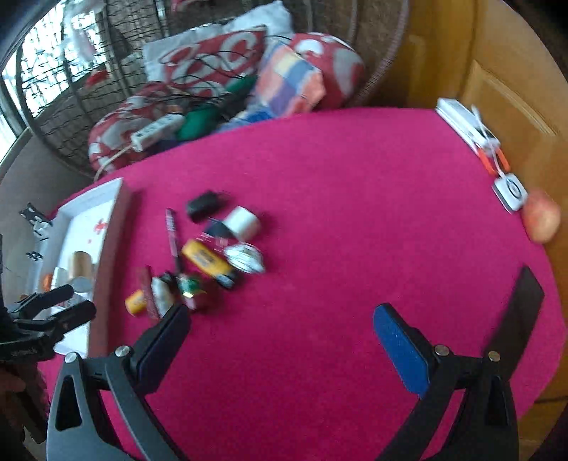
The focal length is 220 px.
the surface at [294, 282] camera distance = 8.7 in.
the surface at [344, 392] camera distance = 6.5 in.
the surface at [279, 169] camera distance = 11.6 in.
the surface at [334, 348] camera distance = 7.3 in.
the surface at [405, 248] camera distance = 8.6 in.
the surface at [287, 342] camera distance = 7.7 in.
